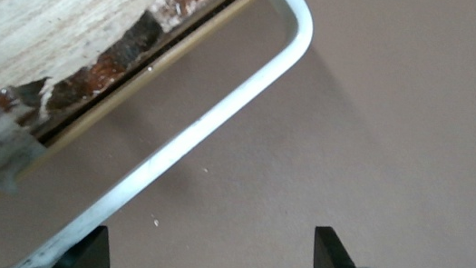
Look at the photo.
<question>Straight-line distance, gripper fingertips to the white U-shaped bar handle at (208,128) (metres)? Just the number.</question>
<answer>0.067</answer>
